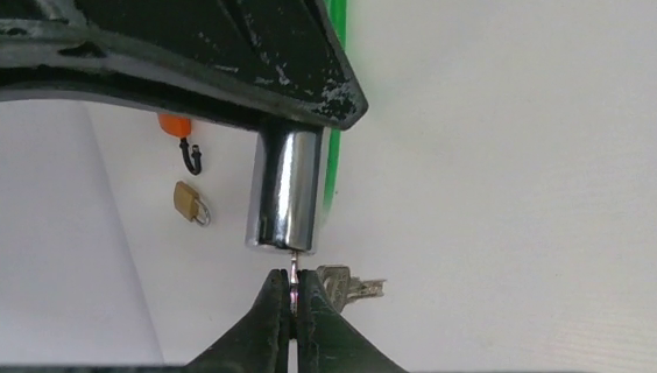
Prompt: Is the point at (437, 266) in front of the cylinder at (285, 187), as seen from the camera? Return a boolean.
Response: False

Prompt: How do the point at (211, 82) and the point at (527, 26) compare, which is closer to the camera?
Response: The point at (211, 82).

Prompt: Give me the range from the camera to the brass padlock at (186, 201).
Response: Approx. 55 cm.

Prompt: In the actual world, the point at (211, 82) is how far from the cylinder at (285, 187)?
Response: Approx. 4 cm.

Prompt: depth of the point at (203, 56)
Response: Approx. 11 cm.

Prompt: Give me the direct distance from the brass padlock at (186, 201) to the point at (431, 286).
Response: Approx. 30 cm.

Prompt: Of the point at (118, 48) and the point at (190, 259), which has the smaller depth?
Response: The point at (118, 48).

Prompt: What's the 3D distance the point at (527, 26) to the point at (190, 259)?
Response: Approx. 45 cm.

